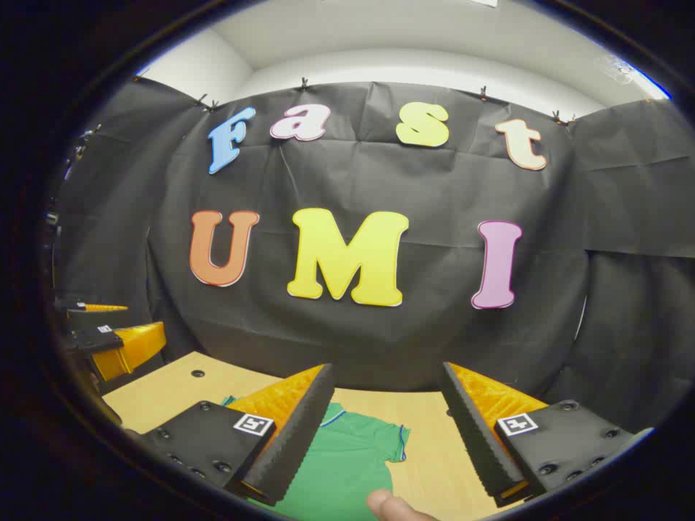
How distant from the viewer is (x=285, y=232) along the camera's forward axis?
72.4 cm

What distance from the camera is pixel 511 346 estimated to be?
591 mm

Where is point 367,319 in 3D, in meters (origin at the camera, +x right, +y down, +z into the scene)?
(0.055, 0.198, 0.666)

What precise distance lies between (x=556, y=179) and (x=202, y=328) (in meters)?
1.505

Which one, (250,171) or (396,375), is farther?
(250,171)

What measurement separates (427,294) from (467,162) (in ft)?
1.725

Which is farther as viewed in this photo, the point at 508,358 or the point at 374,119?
the point at 374,119

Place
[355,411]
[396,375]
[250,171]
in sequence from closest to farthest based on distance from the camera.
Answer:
[355,411], [396,375], [250,171]

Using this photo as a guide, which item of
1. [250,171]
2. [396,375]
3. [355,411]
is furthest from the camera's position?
[250,171]

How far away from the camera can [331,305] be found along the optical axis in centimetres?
68.6

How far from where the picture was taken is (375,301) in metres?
0.665

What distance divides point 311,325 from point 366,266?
0.268m

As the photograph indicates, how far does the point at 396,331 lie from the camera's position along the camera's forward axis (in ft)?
2.140

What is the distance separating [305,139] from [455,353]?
99.3cm

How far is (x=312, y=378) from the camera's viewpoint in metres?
0.125

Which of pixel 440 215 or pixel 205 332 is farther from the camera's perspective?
pixel 205 332

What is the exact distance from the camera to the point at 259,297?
0.712 m

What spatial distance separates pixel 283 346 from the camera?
0.702 meters

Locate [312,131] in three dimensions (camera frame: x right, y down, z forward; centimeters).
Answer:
(-15.5, -54.9, 74.7)

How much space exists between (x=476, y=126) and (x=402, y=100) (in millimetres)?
315

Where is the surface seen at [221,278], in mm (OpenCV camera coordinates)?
(-443, 68, 726)

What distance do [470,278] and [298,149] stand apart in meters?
0.751

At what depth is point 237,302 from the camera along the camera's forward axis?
72.0 cm
